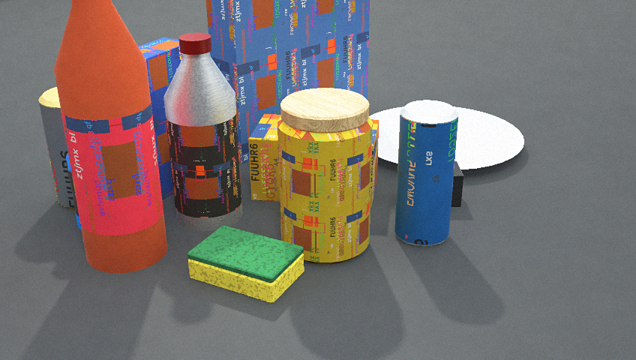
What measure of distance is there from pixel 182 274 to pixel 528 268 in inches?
12.46

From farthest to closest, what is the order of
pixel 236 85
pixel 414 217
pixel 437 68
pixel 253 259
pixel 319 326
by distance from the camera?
1. pixel 437 68
2. pixel 236 85
3. pixel 414 217
4. pixel 253 259
5. pixel 319 326

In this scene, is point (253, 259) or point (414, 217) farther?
point (414, 217)

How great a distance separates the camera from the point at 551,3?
1651 mm

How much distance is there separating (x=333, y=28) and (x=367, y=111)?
1.010 ft

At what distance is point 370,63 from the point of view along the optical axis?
124.7 centimetres

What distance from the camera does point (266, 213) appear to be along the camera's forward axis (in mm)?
768

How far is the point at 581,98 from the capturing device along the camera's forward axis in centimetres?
108.0

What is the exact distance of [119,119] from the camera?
1.990ft

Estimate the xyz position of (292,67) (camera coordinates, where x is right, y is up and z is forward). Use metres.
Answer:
(-0.031, 0.137, 0.887)

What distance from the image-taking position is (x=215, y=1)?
81.9 centimetres

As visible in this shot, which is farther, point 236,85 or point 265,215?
point 236,85

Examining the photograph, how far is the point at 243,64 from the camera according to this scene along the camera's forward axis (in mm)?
833

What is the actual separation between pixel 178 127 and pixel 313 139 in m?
0.15

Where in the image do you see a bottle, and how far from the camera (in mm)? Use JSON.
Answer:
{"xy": [202, 139], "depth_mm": 692}

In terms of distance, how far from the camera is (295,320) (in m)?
0.60

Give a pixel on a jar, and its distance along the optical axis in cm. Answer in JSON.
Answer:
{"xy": [325, 173], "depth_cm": 63.0}

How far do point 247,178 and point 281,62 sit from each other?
0.482 feet

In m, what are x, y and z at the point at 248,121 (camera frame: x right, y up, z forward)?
(-0.082, 0.069, 0.866)
